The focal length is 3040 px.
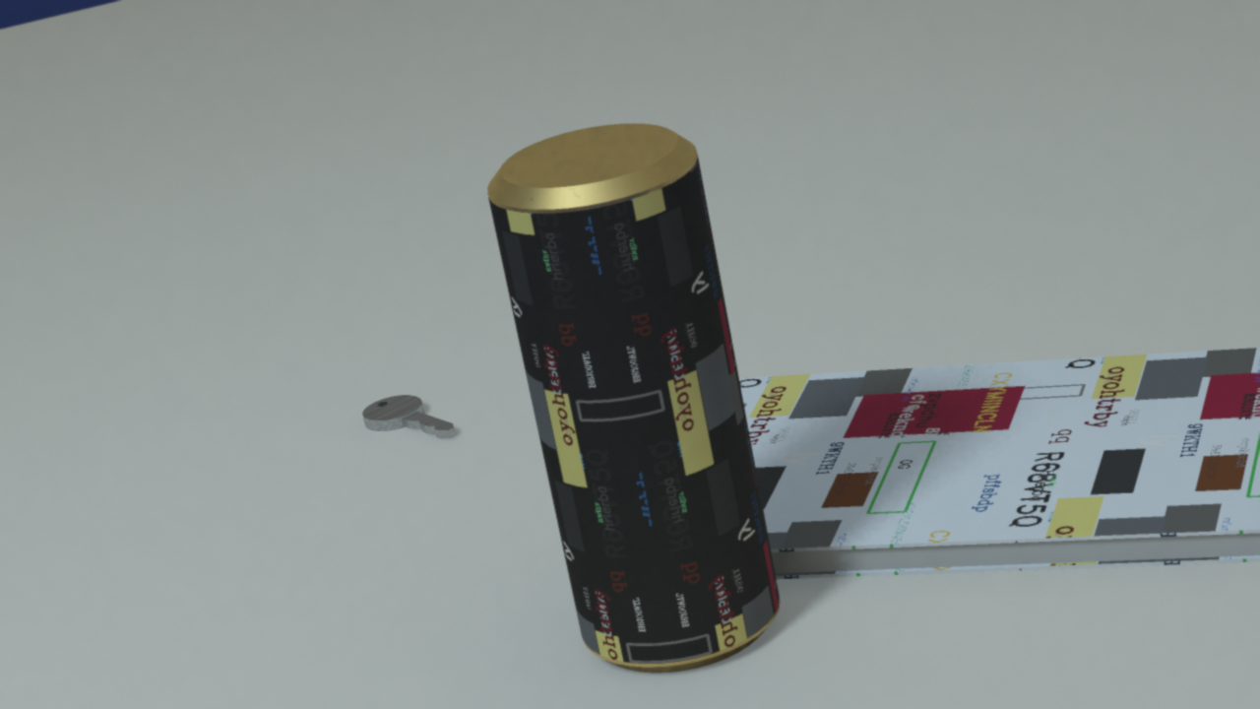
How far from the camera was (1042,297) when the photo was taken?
970 mm

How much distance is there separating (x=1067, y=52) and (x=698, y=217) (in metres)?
0.488

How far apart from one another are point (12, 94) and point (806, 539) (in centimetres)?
73.3

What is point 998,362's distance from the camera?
928 mm

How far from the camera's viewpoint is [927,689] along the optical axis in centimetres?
74.8

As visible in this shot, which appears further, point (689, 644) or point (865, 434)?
point (865, 434)

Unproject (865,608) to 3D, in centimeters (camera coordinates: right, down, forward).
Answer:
(6.2, 6.6, 79.4)

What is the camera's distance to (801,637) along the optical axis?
2.578 ft

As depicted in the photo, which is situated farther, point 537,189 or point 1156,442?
point 1156,442

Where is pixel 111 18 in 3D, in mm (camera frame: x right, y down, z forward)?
(-264, -171, 1547)

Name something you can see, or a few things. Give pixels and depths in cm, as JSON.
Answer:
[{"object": "key", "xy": [405, 417], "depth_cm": 96.7}]

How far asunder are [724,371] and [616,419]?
31 millimetres

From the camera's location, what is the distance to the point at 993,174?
3.561 feet

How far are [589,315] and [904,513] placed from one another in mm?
128

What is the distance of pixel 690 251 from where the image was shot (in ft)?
2.443

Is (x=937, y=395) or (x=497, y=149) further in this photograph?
(x=497, y=149)

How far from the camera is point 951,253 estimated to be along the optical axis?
3.350 feet

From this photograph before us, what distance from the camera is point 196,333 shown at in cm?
108.5
